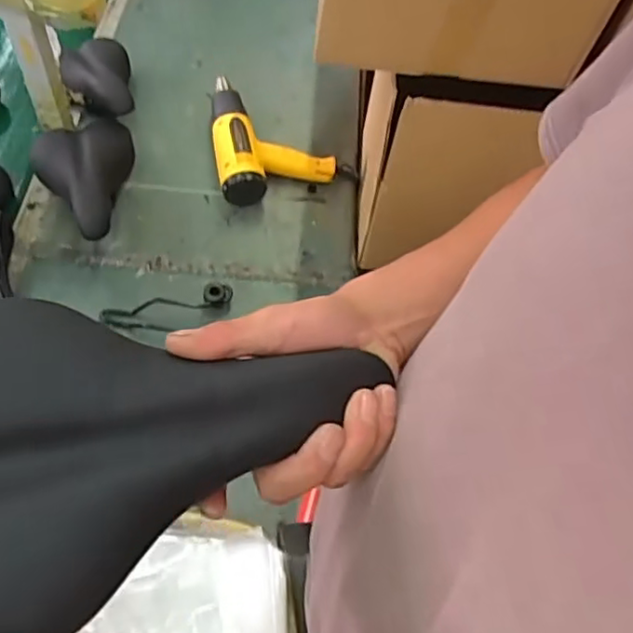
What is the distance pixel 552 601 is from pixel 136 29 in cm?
125.1

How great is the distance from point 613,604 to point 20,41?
95.7 centimetres

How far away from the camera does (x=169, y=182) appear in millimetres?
1029

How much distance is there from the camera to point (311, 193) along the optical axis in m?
1.033

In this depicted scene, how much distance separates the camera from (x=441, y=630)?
289 mm

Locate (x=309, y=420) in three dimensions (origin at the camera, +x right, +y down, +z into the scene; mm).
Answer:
(-5, 51, 356)

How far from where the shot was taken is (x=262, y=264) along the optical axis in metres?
0.977

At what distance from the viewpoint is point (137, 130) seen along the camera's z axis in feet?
3.463

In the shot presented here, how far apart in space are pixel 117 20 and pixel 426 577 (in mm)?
1249

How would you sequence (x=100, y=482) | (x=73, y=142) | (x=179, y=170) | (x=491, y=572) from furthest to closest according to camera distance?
(x=179, y=170), (x=73, y=142), (x=100, y=482), (x=491, y=572)

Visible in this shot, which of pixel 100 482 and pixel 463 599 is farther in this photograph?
pixel 100 482

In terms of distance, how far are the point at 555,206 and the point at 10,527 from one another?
28.7 cm

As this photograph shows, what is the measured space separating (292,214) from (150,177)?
25.0 cm

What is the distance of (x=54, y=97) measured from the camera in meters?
0.956

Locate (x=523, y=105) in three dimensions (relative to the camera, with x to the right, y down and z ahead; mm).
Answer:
(234, -246, 702)

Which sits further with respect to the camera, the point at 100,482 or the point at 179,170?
the point at 179,170

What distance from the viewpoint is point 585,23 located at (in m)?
0.634

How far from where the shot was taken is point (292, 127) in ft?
3.748

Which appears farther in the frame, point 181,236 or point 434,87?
point 181,236

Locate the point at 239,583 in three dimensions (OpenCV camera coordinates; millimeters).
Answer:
(-87, 276, 746)

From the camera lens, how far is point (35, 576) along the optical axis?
303 millimetres

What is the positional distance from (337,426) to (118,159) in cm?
75.3

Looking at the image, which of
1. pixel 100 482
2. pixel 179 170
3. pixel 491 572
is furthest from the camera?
pixel 179 170
